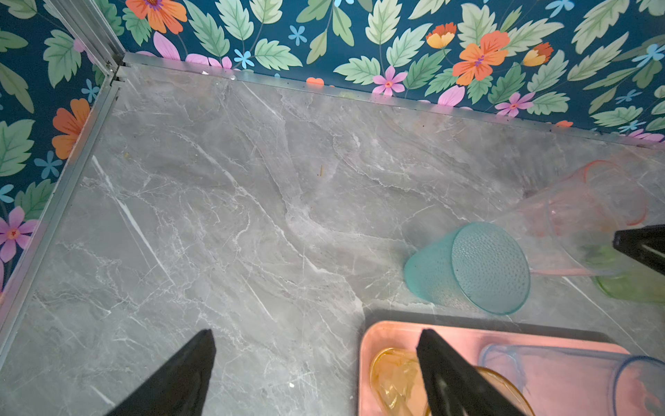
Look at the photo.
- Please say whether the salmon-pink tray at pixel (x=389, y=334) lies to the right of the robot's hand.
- Yes.
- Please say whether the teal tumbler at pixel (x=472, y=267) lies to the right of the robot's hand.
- Yes.
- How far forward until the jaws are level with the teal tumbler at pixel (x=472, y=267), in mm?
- Approximately 105 millimetres.
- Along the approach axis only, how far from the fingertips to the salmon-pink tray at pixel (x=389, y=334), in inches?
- Approximately 5.2 inches.
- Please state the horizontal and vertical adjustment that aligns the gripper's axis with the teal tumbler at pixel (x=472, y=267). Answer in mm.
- Right 142 millimetres and down 52 millimetres.
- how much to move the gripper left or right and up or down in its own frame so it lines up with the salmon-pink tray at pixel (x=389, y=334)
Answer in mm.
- Right 90 millimetres and down 172 millimetres.
